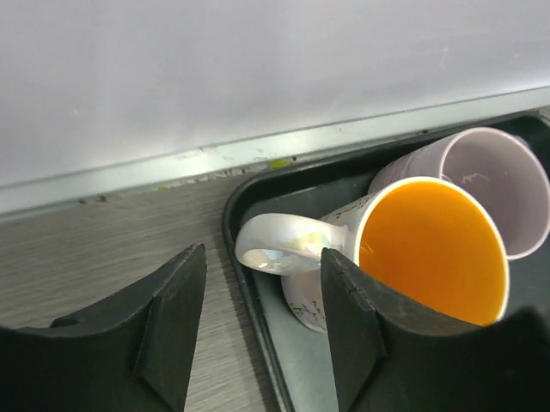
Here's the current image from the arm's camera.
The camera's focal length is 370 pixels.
Input: Could you estimate how far the point at (57, 196) is from the camera? Answer in millimeters. Tell me briefly.
Output: Roughly 252 millimeters.
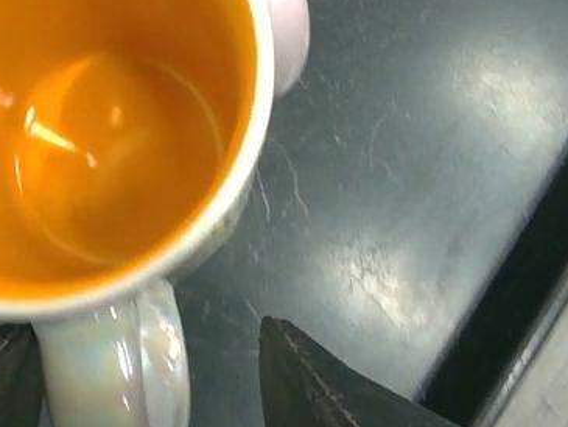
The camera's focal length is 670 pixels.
Input: Could you estimate how far the point at (462, 275) is from the camera? Answer in millimeters. Tell me briefly.
Output: Roughly 235 millimeters.
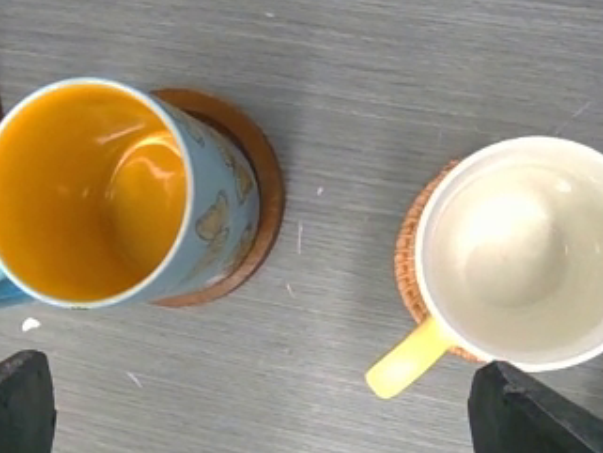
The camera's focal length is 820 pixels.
Input: Could you estimate how far the point at (387, 305) is from the camera? Answer in millimeters. Tell me briefly.
Output: Roughly 397 millimeters.
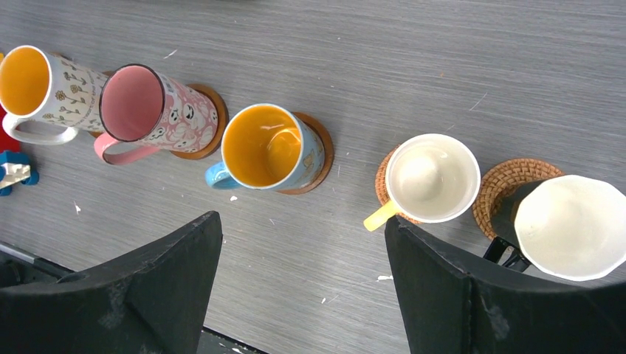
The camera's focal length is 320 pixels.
Input: Could you estimate how far the point at (30, 40) is from the camera? Answer in millimeters. Tell me briefly.
Output: Roughly 546 millimeters.
